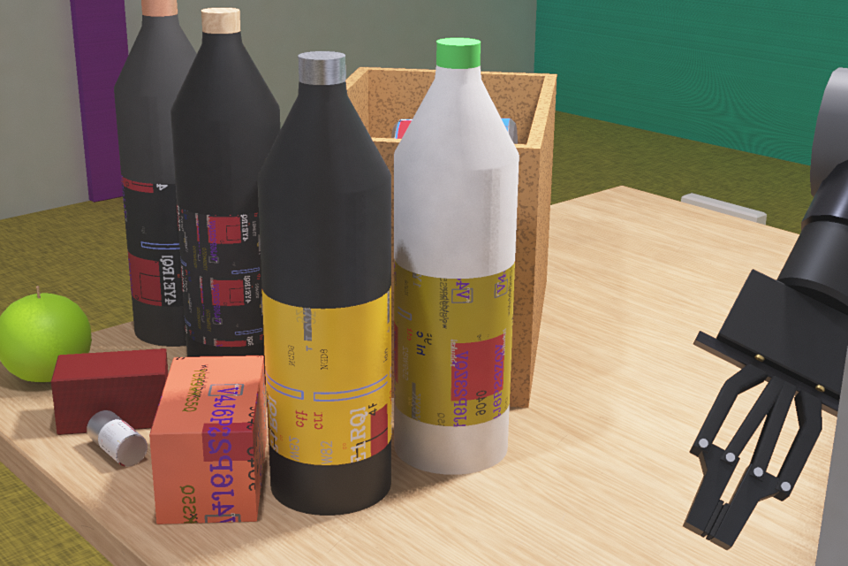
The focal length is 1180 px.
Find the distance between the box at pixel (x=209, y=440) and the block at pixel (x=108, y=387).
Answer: A string stretched from the box at pixel (x=209, y=440) to the block at pixel (x=108, y=387) would measure 6.6 in.
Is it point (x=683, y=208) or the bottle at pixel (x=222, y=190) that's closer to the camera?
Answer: Between point (x=683, y=208) and the bottle at pixel (x=222, y=190), the one closer to the camera is the bottle at pixel (x=222, y=190).
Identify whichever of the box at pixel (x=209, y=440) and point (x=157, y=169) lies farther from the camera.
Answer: From the camera's viewpoint, the farther of the box at pixel (x=209, y=440) and point (x=157, y=169) is point (x=157, y=169).
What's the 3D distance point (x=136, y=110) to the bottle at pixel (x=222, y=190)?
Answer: The 3D distance between point (x=136, y=110) and the bottle at pixel (x=222, y=190) comes to 5.3 in.
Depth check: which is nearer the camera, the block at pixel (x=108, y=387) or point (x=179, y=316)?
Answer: Comparing the block at pixel (x=108, y=387) with point (x=179, y=316), the nearer to the camera is the block at pixel (x=108, y=387).
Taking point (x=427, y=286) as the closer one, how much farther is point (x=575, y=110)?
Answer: In this image, point (x=575, y=110) is behind point (x=427, y=286) by roughly 177.4 in.
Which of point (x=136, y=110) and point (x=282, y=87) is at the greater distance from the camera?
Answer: Between point (x=136, y=110) and point (x=282, y=87), the one lying at greater depth is point (x=282, y=87).
